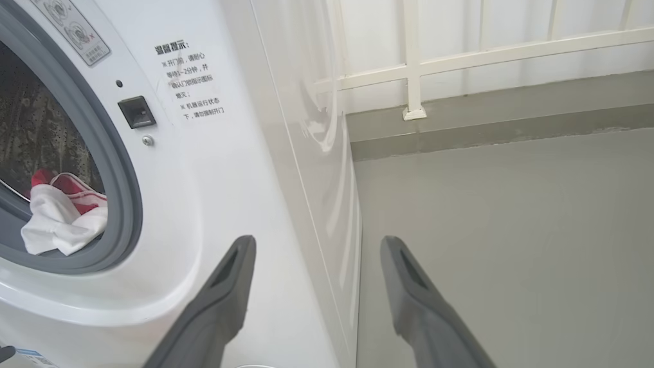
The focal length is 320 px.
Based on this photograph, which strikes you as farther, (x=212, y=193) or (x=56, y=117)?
(x=56, y=117)

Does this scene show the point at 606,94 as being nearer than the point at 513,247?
No

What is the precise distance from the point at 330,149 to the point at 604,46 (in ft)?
2.960

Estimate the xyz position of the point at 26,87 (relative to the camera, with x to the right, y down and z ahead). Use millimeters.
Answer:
(-526, -170, 506)

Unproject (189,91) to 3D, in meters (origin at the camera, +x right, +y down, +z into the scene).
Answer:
(-0.084, -0.057, 0.190)

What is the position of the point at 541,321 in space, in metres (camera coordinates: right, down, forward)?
(0.334, 0.213, 0.490)

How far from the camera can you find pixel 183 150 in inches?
8.47

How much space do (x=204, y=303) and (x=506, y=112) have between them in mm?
1029

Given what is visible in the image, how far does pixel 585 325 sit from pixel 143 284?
619 mm

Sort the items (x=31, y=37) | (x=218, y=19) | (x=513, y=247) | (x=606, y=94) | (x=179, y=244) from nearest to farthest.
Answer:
1. (x=218, y=19)
2. (x=31, y=37)
3. (x=179, y=244)
4. (x=513, y=247)
5. (x=606, y=94)

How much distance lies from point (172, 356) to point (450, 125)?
961mm

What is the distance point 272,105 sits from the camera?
22.1 centimetres

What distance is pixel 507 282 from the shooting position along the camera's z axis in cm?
56.2

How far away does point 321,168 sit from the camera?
1.164ft

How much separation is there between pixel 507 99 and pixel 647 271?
1.989 feet

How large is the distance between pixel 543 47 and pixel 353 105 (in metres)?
0.533

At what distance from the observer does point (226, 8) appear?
0.560 ft

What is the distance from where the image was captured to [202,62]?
0.589ft

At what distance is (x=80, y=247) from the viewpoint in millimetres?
362

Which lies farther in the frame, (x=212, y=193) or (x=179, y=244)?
(x=179, y=244)

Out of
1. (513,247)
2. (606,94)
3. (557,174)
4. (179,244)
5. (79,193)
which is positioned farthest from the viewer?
(606,94)

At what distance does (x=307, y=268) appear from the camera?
267 millimetres

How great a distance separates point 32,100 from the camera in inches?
20.20
